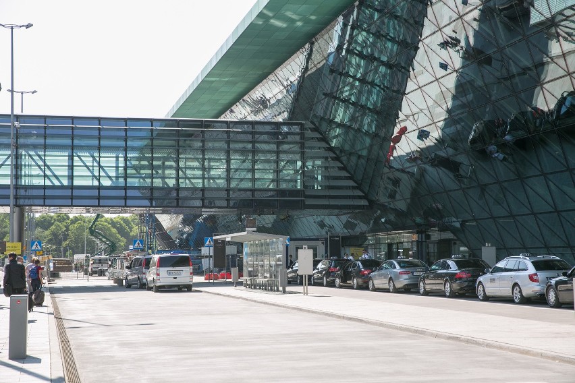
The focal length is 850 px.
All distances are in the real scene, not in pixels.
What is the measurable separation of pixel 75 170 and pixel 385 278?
938 inches

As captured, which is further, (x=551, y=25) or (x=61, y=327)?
(x=551, y=25)

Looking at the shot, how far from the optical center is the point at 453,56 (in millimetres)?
36250

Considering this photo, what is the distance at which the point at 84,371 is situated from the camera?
11.7 meters

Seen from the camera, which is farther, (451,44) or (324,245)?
(324,245)

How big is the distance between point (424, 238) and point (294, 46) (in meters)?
15.4

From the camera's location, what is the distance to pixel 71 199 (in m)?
51.8

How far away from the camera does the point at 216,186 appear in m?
53.6

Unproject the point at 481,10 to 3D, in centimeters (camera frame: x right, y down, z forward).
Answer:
(760, -710, 3338)

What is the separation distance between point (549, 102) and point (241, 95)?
40610 mm

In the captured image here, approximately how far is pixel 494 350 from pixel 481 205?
1000 inches

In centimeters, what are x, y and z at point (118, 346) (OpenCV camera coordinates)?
(-293, 270, 1477)

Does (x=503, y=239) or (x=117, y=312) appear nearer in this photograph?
(x=117, y=312)

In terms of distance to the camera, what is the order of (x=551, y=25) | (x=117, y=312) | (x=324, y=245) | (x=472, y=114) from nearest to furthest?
(x=117, y=312) → (x=551, y=25) → (x=472, y=114) → (x=324, y=245)

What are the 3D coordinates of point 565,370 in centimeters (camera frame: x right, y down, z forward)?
(360, 233, 1106)

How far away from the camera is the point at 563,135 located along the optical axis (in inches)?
1188

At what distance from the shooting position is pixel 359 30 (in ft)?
150

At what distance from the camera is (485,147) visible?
35.6 meters

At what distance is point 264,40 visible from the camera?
172 ft

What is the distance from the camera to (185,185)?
53312mm

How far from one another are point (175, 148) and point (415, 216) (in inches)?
645

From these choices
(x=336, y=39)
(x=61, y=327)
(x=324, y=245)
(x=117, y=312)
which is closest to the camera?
(x=61, y=327)

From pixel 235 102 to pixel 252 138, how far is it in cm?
1754
